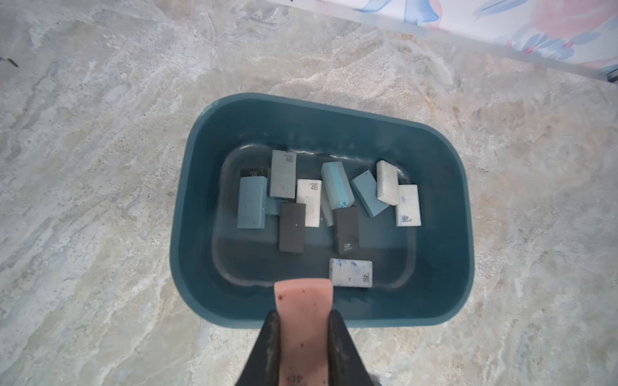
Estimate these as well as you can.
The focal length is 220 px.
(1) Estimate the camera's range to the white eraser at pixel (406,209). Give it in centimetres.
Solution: 24.2
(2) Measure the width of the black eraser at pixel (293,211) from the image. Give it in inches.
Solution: 0.9
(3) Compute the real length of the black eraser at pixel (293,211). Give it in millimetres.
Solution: 44
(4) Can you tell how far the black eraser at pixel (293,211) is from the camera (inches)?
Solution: 8.1
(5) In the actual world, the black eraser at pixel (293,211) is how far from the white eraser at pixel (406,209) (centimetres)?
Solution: 13.0
